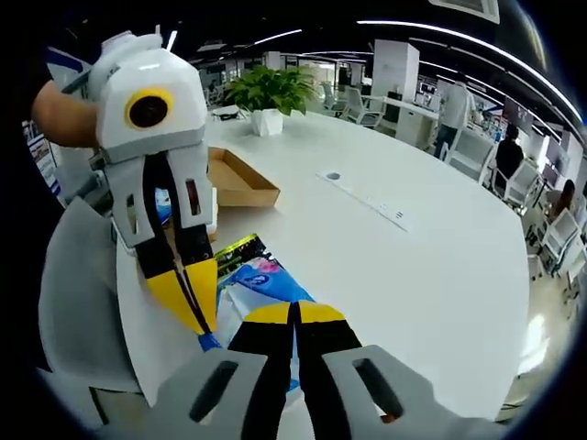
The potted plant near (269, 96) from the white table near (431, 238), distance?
73.0 cm.

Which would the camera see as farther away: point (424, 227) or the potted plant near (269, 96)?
The potted plant near (269, 96).

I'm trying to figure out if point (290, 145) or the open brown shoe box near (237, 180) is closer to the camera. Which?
The open brown shoe box near (237, 180).

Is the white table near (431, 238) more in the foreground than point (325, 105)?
Yes.

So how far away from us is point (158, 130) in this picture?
8.6 cm.

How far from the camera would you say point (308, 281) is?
29.1 cm.

